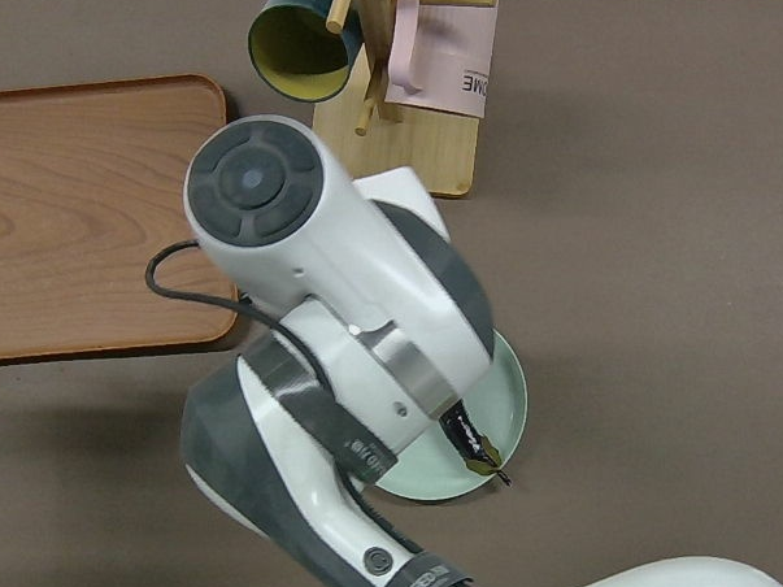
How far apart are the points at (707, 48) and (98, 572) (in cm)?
77.9
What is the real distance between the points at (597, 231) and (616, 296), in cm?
6.8
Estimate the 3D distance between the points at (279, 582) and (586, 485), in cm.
30.4
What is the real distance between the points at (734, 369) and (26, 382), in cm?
67.6
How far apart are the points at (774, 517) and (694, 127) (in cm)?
38.8
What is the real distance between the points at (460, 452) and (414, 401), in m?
0.387
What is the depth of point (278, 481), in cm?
41.7
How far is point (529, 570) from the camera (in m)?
0.839
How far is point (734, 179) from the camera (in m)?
0.877
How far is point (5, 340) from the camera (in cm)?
84.6
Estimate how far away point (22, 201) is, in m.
0.856
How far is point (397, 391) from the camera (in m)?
0.428
